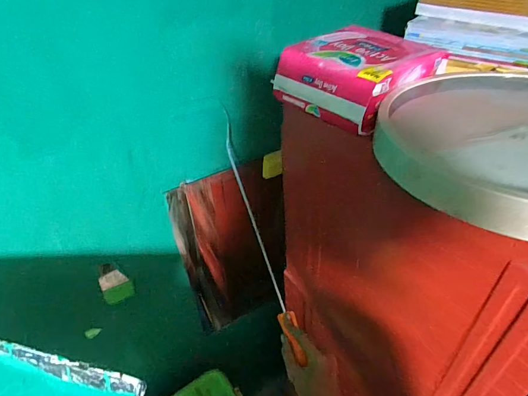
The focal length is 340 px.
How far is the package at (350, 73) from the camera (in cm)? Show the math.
Opposite edges: (273, 93), (447, 53)
Physical span ≈ 27.3 cm
Span in pixels = √((447 - 273)² + (93 - 53)²) = 179 px
Distance = focal length · physical span / span in pixels = 340 · 27.3 / 179 = 51.9 cm
